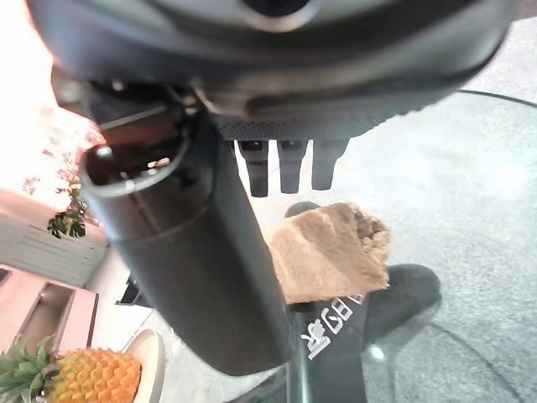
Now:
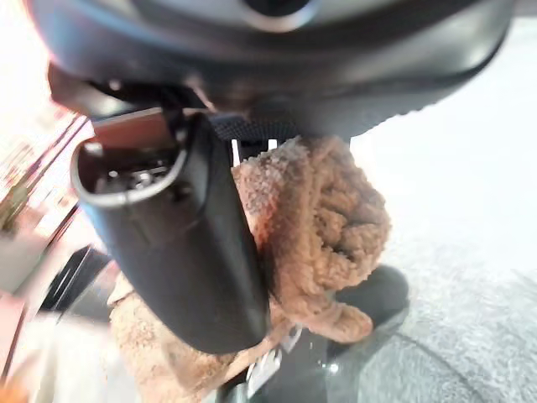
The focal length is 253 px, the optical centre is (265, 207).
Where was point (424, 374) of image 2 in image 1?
[455, 359]
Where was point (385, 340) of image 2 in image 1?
[419, 329]
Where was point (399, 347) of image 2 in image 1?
[432, 335]
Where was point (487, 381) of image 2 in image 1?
[511, 367]
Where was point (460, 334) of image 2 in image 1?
[488, 326]
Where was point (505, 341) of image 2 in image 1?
[529, 333]
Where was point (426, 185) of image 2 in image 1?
[459, 188]
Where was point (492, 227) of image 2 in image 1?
[521, 228]
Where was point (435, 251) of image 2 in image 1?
[466, 250]
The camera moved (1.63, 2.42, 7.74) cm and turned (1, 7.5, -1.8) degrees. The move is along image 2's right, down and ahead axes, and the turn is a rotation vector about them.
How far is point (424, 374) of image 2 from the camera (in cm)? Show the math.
Same point in image 1: (455, 359)
Lens distortion: small
With the camera's turn undone = (455, 359) rotated by (-1, -7.5, 1.8) degrees = (405, 357)
Parallax in x = 405 - 424 = -19 px
Pixels from centre = 405 - 265 = 140 px
Depth = (focal length * move right - pixels from centre * move ahead) / parallax = (253 * 1.63 - 140 * 7.74) / (-19) = (412.39 - 1083.6) / (-19) = -671.21 / (-19) = 35.3 cm
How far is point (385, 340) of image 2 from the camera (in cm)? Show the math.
Same point in image 1: (419, 329)
Lens distortion: small
With the camera's turn undone = (419, 329) rotated by (-1, -7.5, 1.8) degrees = (374, 330)
Parallax in x = 374 - 385 = -11 px
Pixels from centre = 374 - 265 = 109 px
Depth = (focal length * move right - pixels from centre * move ahead) / parallax = (253 * 1.63 - 109 * 7.74) / (-11) = (412.39 - 843.66) / (-11) = -431.27 / (-11) = 39.2 cm
